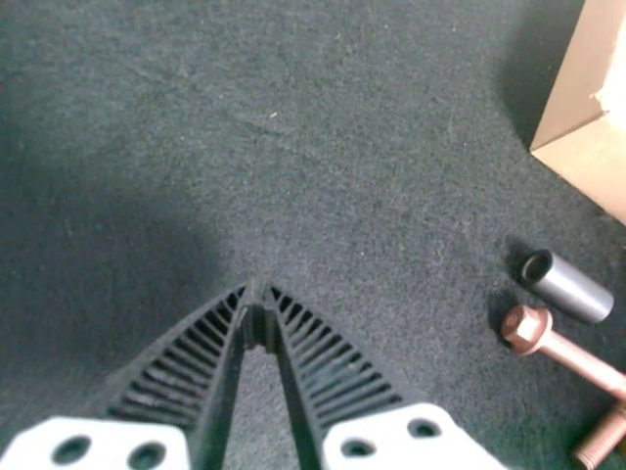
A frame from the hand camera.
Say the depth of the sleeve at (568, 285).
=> 0.169 meters.
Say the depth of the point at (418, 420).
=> 0.079 meters.
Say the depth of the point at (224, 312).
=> 0.113 meters.
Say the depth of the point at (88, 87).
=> 0.145 meters.
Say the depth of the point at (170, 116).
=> 0.153 meters.
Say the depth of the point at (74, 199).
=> 0.135 meters.
